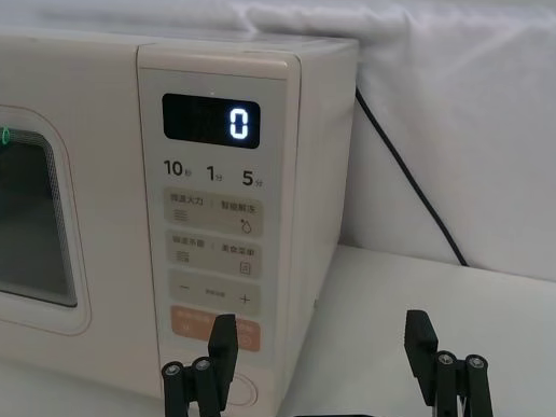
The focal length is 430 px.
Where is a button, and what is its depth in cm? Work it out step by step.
Position in the image: (195, 289)
Endpoints: (169, 283), (260, 302)
Size in the image = √((260 - 169)² + (302 - 283)²) = 93 px
Actual size ≈ 5.8 cm
Distance = focal length · actual size / size in the image = 430 · 5.8 / 93 = 26.8 cm
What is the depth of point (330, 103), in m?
0.315
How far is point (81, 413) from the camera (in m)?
0.301
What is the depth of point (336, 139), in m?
0.381
